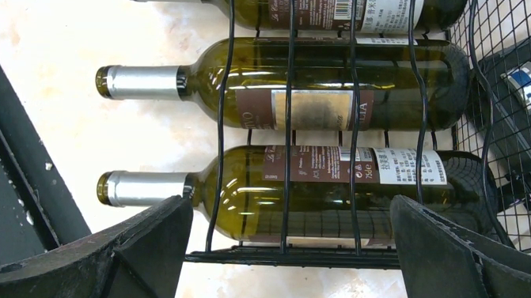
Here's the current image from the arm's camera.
Hooking the wine rack at pixel 528,190 and towing it leftward across the picture would take it which way, away from the centre or toward the centre? Toward the centre.
If this image were displayed mirrored, would the part of the wine rack at pixel 528,190 show up on the left or right half? Left.
